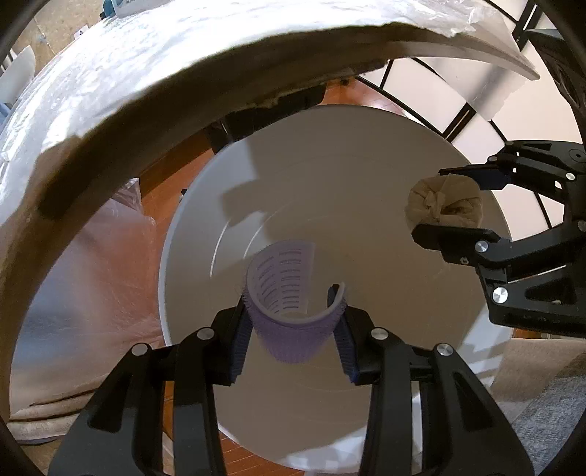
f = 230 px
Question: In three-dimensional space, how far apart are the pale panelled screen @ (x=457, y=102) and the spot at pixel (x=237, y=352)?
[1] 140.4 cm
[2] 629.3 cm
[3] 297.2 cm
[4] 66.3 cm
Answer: 1

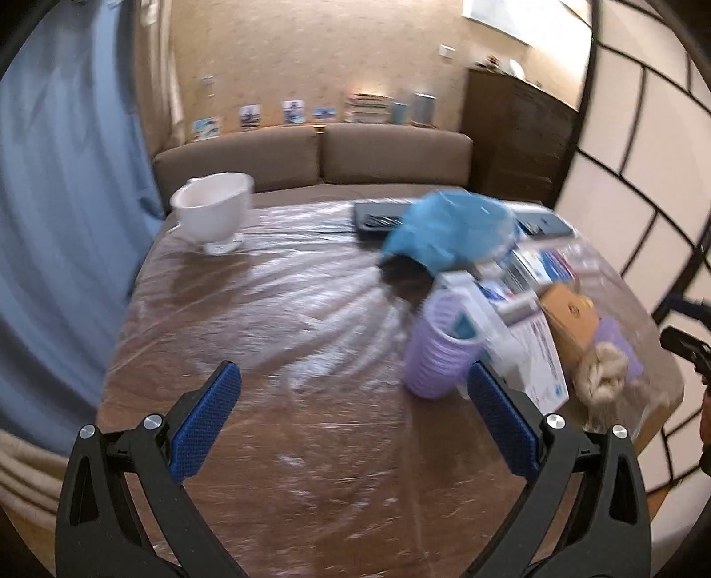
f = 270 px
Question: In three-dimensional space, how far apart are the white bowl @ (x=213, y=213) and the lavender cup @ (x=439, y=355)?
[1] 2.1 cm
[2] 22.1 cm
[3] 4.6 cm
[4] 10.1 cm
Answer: 2

